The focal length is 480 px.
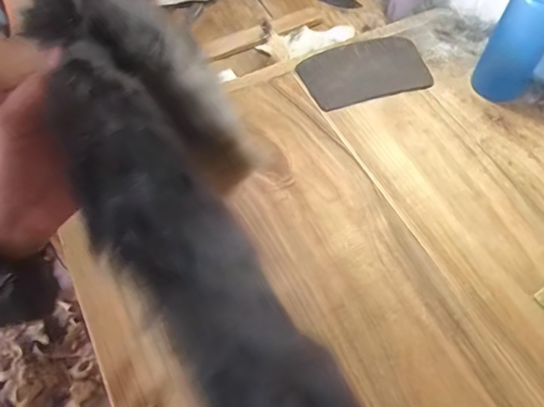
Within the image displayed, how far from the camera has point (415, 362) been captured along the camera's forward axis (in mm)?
556

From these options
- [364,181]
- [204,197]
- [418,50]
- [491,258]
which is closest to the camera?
[204,197]

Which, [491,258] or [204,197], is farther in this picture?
[491,258]

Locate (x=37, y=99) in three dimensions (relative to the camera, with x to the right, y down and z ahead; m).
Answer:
(-0.141, -0.063, 0.285)

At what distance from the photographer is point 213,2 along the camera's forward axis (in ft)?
3.193

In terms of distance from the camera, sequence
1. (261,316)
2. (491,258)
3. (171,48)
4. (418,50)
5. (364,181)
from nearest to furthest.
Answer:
(261,316), (171,48), (491,258), (364,181), (418,50)

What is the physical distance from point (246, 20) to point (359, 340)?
0.678 metres

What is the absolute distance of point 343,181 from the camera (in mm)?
690

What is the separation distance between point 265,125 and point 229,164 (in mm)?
352

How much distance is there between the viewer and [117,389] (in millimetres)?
531

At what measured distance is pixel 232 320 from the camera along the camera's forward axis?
22.7cm

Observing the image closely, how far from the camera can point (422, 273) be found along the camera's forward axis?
620 mm

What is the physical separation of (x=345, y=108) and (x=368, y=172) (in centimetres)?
12.8

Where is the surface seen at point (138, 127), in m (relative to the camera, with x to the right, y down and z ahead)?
(-0.073, -0.041, 0.260)

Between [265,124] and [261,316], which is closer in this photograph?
[261,316]

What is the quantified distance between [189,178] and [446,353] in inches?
17.14

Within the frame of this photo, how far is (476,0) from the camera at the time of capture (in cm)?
83.7

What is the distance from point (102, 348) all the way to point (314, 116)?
17.84 inches

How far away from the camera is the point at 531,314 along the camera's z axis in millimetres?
592

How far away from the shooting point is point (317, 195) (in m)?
0.678

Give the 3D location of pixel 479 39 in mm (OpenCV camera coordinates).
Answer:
(367, -292, 845)

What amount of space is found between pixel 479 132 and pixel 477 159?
0.056 m

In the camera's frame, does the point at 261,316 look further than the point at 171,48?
No
